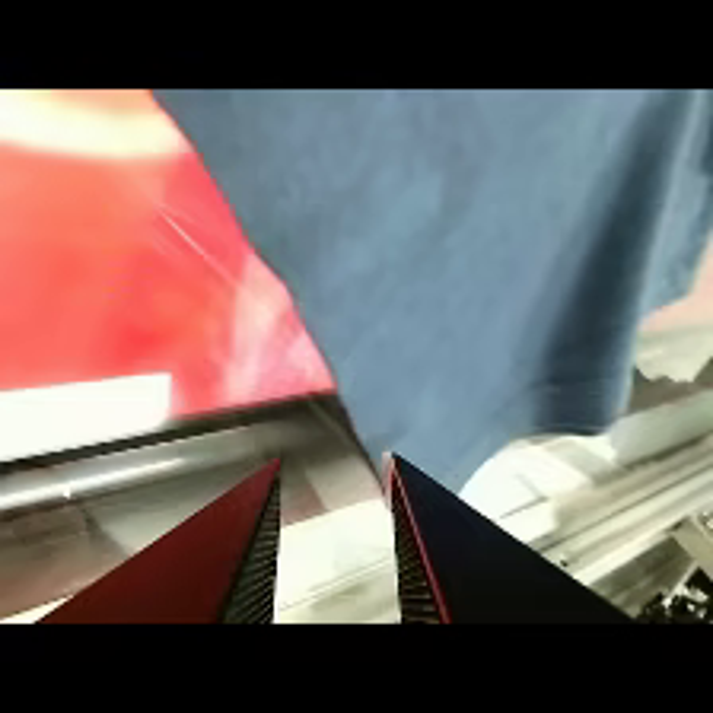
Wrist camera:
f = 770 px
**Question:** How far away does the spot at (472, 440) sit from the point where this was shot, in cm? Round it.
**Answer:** 25 cm.

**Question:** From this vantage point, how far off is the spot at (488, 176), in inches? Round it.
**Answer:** 7 in.

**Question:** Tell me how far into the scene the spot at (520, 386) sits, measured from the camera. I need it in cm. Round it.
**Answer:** 25 cm.

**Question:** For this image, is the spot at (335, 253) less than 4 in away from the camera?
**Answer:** Nope.

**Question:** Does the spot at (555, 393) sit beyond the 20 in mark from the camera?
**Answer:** Nope.

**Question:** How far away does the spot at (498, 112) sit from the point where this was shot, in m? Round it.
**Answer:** 0.17 m.

